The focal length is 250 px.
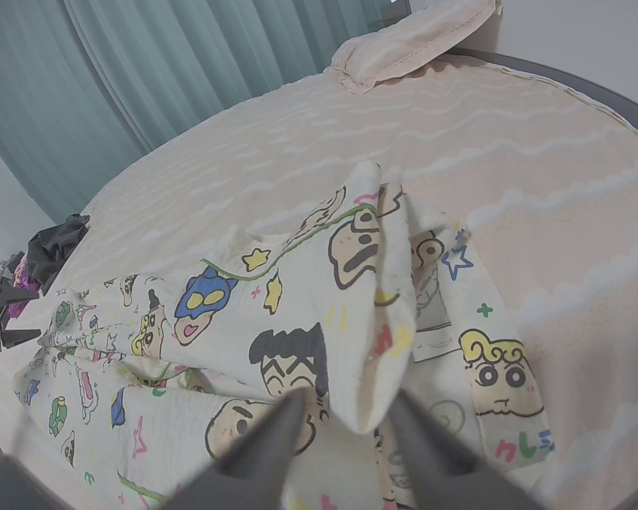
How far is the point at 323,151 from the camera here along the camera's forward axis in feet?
0.991

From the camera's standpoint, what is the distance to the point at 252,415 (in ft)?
0.292

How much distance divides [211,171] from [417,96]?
0.384m

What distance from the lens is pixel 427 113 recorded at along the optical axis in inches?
11.52

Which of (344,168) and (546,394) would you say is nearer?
(546,394)

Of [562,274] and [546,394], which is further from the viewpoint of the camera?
[562,274]

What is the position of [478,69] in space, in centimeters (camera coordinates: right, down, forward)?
(35.8, -43.7, 42.0)

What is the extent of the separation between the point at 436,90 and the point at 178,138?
3.967 ft

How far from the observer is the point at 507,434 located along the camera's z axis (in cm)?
6.8

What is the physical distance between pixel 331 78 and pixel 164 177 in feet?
1.953

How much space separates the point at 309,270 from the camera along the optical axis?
10.8 cm

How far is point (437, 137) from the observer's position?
0.776 ft

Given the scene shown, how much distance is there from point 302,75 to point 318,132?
121.8 centimetres

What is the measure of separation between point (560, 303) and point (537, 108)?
310mm

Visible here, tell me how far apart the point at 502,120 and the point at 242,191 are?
0.332 m

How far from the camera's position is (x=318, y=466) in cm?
6.8

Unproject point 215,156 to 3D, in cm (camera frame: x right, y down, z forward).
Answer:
(-22.6, -21.4, 49.6)

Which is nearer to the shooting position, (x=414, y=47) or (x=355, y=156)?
(x=355, y=156)

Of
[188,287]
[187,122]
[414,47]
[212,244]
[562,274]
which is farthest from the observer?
[187,122]

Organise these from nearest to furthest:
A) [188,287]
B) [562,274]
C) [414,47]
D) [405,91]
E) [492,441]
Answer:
[492,441] < [562,274] < [188,287] < [405,91] < [414,47]

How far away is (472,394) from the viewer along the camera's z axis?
8.6cm

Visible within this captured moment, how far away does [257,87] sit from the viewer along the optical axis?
1.265 m

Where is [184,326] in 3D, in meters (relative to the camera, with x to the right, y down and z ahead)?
(-0.084, 0.043, 0.138)
